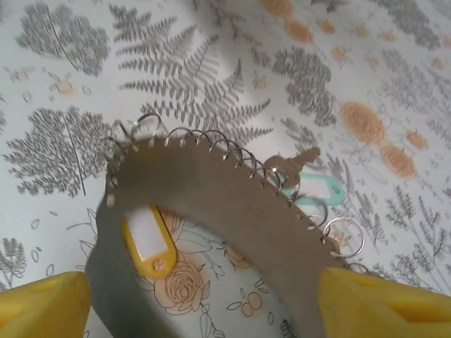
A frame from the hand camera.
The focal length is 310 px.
Depth-wise, along the approach, the yellow-tagged key at (x=153, y=250) lies in front of the fingers by 58 mm.
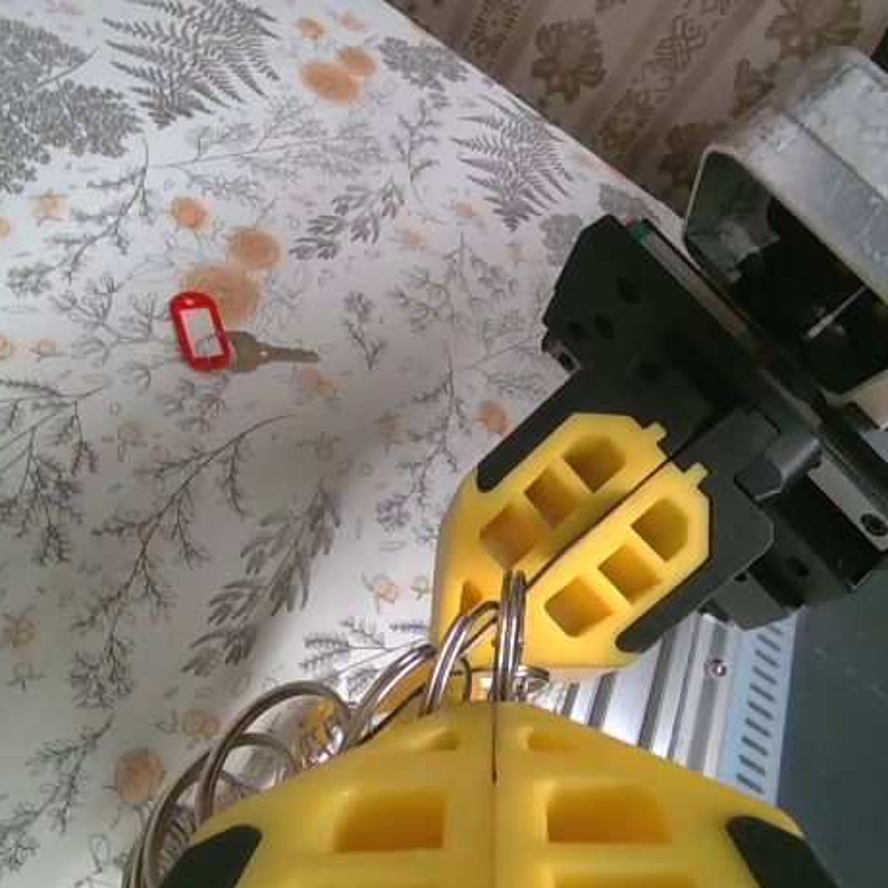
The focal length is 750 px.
Depth-wise, along the approach, the silver key at (x=251, y=351) lies in front of the fingers by 299 mm.
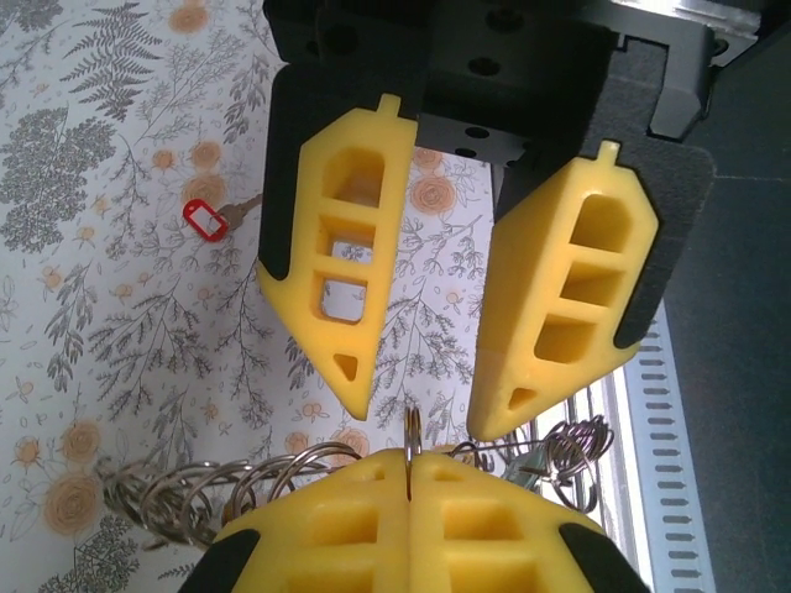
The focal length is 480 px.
Depth-wise, along the approach, the red key tag at (x=202, y=216) lies in front of the fingers by 333 mm.
